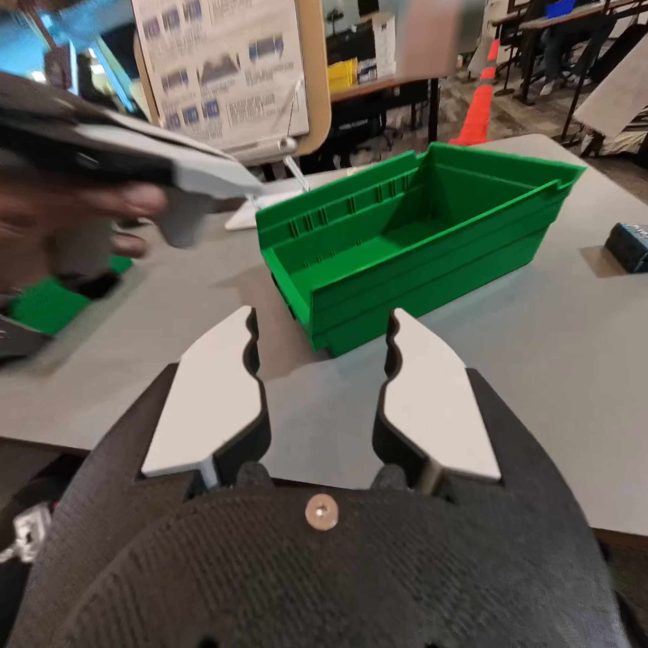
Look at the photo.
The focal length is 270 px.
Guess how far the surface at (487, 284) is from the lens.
Depth: 31.3 cm.
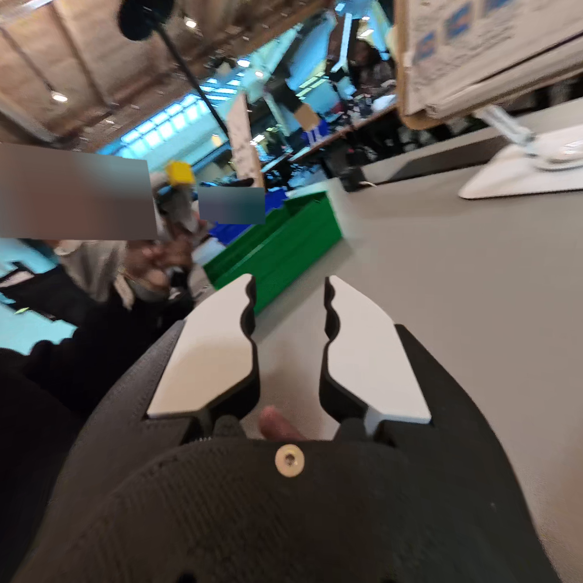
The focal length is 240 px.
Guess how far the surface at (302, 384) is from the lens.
Depth: 28.5 cm.
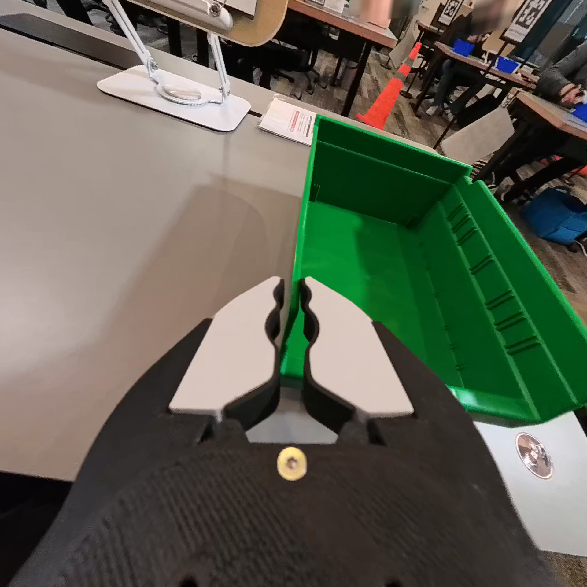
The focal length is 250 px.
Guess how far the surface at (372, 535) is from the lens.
Depth: 4.1 cm.
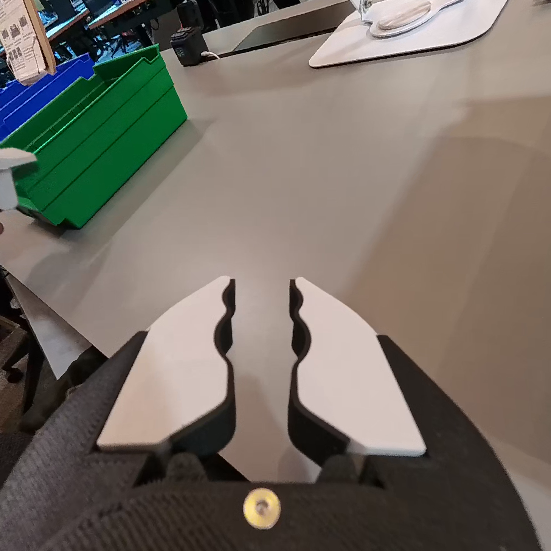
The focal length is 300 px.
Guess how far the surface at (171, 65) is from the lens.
Depth: 79.7 cm.
